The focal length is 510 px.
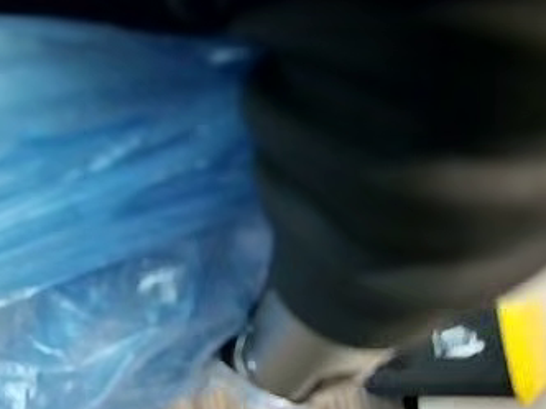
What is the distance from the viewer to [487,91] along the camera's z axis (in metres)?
0.06

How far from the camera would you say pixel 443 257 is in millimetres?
80

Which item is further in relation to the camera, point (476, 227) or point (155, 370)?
point (155, 370)

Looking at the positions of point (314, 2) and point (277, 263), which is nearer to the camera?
point (314, 2)

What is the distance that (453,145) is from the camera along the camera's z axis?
0.07 meters

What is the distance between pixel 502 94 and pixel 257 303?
6.1 cm

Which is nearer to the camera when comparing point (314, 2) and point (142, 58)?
point (314, 2)

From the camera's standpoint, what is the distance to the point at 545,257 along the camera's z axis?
0.08m

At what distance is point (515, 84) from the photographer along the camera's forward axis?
0.06 m

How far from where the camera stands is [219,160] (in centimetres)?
9.9

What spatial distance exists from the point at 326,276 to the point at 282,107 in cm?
3.0

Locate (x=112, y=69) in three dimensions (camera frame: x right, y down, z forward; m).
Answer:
(-0.028, -0.023, 0.090)

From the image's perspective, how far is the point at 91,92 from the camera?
0.290 feet

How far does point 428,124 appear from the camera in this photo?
0.225 feet

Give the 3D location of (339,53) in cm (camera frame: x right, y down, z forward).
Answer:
(0.8, -1.8, 6.9)

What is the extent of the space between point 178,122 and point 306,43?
0.106 ft

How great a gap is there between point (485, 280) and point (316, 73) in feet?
0.14

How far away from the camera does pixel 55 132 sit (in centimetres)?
8.5

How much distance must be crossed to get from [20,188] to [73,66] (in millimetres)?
22

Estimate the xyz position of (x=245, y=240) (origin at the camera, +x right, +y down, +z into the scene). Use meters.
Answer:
(-0.006, 0.007, 0.106)
